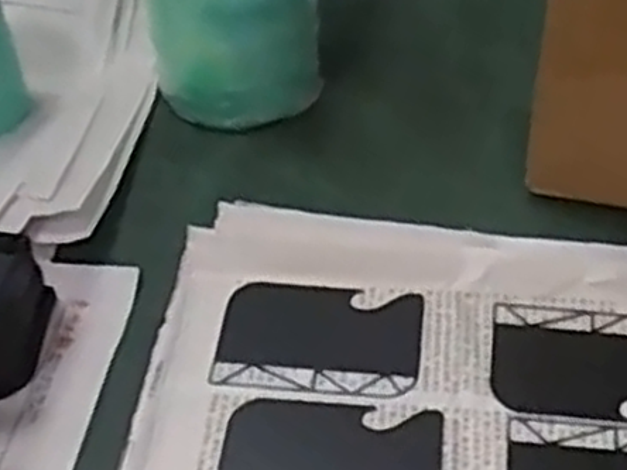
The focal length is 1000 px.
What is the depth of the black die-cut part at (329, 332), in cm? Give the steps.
Edges: (220, 332), (420, 348)
Physical size ≈ 8.6 cm
Size in the image = √((420 - 220)² + (348 - 332)²) = 201 px
Depth = focal length · physical size / size in the image = 1000 · 8.6 / 201 = 42.8 cm
